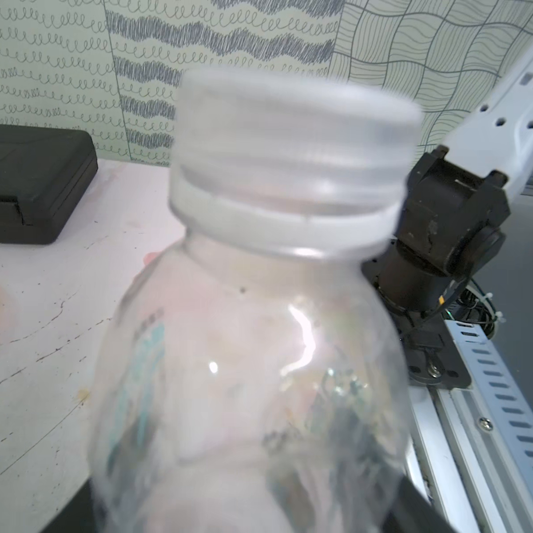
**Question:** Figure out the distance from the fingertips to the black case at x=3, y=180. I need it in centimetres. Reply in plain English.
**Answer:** Straight-line range from the fingertips to the black case at x=3, y=180: 38.6 cm.

